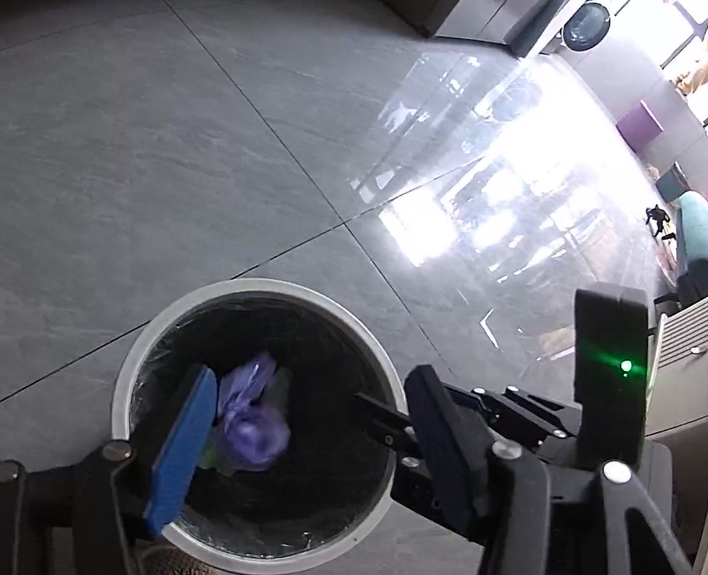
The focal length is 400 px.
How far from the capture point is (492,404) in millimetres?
217

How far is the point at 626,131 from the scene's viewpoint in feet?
8.228

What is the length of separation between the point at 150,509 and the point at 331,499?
12.53 inches

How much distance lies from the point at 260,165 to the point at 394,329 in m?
0.397

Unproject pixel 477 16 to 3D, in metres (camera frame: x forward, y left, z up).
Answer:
(1.398, -0.578, 1.165)

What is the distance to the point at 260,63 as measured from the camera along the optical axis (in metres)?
0.861

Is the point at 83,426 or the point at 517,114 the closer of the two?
the point at 83,426

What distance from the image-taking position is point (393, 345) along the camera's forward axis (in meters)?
0.701

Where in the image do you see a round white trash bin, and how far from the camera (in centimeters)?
[141, 350], 26.7 centimeters

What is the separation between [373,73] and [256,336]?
980 mm

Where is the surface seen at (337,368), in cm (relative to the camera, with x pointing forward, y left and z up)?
(39.3, 1.5, -8.1)

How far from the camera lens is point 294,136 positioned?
31.56 inches

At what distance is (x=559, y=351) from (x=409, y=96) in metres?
0.843

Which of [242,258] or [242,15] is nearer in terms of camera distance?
[242,258]

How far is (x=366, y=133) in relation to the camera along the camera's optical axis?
0.919 metres

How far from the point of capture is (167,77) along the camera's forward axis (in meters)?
0.713

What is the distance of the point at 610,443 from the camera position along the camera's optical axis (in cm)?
11.7

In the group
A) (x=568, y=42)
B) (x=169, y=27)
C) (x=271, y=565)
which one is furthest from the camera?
(x=568, y=42)

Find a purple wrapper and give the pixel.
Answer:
(249, 417)
